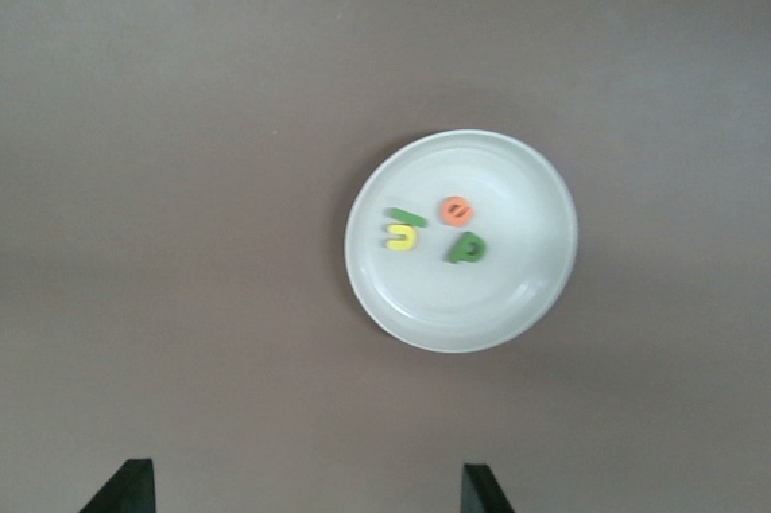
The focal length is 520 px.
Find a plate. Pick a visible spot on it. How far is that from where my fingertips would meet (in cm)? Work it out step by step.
Where the fingertips would meet: at (312, 474), depth ~ 16.4 cm
Plate: at (461, 241), depth ~ 46.7 cm
Ahead = object depth - fingertip depth = 46.7 - 16.4 = 30.3 cm
Right of the fingertips ~ 11.3 cm
Down from the fingertips ~ -9.8 cm
Straight-line distance = sqrt(ahead**2 + right**2 + down**2) = sqrt(30.3**2 + 11.3**2 + (-9.8)**2) = 33.8 cm
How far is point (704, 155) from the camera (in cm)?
44.7
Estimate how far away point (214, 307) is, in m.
0.493
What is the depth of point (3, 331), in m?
0.501
